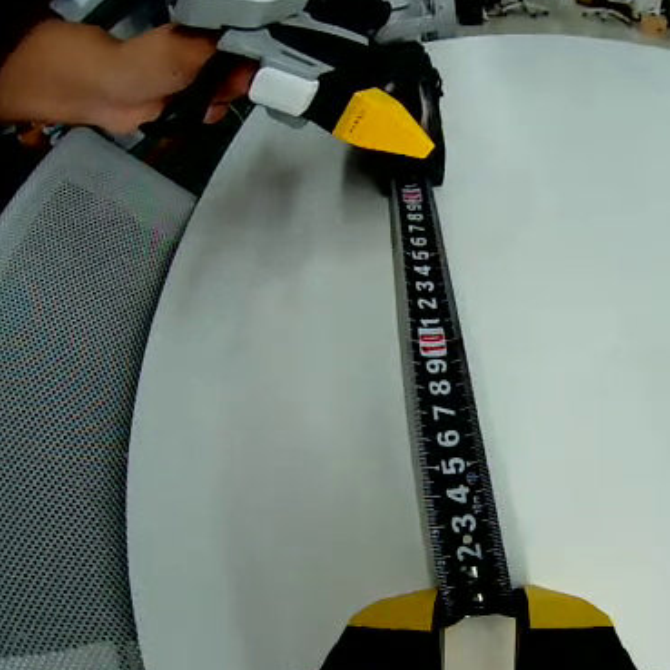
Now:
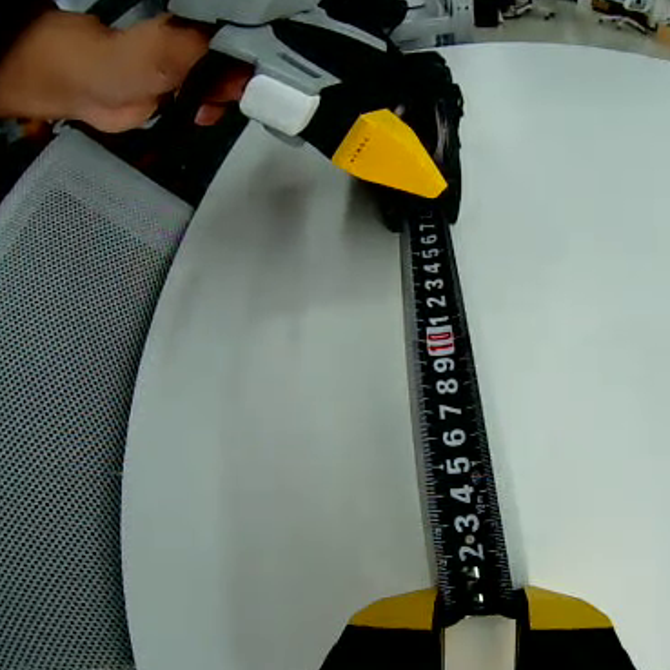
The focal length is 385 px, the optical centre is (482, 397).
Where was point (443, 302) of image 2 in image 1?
[428, 249]
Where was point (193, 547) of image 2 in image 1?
[191, 491]
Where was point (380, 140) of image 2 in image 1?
[370, 115]
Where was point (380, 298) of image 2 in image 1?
[372, 255]
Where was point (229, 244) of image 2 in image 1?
[233, 222]
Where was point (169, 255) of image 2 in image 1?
[175, 240]
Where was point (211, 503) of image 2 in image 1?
[210, 446]
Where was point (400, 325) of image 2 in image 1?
[390, 276]
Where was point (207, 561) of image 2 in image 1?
[204, 503]
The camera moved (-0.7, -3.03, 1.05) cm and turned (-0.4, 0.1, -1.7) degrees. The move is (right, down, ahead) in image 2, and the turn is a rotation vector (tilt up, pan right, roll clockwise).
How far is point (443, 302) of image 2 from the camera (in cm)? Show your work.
Match in image 1: (428, 249)
Lens distortion: too large to triangulate
Estimated depth ≈ 15.2 cm
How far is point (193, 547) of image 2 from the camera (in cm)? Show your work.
Match in image 1: (191, 491)
Lens distortion: too large to triangulate
Estimated depth ≈ 13.3 cm
